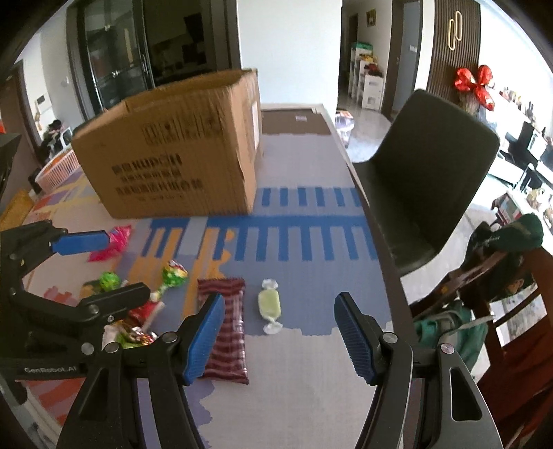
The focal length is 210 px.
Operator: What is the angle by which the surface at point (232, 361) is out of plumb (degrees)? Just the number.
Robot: 82
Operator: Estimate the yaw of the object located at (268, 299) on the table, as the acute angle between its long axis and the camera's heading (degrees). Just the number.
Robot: 4
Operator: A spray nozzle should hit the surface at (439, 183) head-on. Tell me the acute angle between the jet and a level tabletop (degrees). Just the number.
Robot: 14
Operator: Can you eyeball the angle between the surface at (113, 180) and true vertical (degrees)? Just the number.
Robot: 2
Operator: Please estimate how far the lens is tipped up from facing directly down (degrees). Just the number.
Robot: 42
